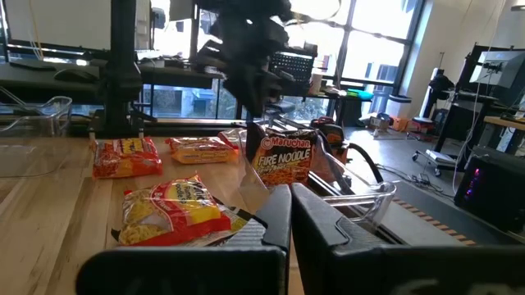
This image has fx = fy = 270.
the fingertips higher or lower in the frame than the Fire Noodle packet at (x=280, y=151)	lower
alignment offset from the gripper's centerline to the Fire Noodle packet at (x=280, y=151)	right 0.010 metres / down 0.121 metres
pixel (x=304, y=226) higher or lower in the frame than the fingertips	lower
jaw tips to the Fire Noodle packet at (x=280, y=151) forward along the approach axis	0.361 metres
